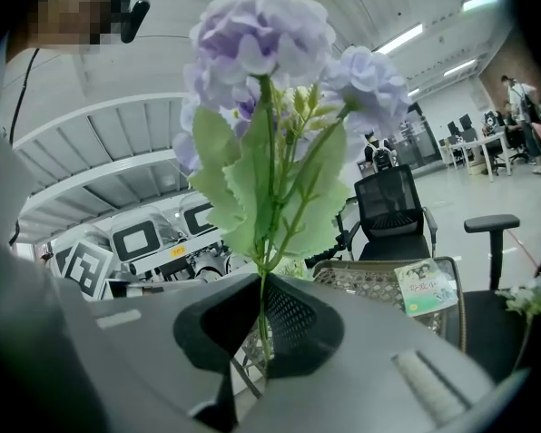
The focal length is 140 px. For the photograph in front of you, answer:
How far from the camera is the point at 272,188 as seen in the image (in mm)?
92

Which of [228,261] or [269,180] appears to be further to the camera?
[228,261]

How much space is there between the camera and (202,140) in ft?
0.254

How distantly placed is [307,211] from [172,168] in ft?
2.712

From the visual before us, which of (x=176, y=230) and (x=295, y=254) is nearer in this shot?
(x=295, y=254)

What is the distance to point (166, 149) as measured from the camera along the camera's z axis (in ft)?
3.165

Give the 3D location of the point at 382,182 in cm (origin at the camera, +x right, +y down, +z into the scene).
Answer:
(89.3, -25.4, 90.3)

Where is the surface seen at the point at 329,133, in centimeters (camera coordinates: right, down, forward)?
(4.2, -5.6, 8.1)

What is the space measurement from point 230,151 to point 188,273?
2.689 m

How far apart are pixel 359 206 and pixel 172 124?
161.2 cm

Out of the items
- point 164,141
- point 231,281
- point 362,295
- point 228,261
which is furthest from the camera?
point 228,261

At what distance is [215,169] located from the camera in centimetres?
8.7

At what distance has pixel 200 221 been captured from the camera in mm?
725

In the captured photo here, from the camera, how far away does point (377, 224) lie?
955mm

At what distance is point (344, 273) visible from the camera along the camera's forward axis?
56.6 centimetres

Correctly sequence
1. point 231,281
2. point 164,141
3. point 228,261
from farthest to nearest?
1. point 228,261
2. point 164,141
3. point 231,281

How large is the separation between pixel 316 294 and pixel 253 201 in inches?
2.75

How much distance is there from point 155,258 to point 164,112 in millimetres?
877

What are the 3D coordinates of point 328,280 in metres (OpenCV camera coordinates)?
(0.260, 0.292, 0.570)

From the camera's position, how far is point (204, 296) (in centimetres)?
6.6

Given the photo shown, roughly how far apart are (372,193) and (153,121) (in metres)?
1.709

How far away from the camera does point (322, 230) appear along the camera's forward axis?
0.332 feet

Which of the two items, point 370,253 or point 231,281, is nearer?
point 231,281
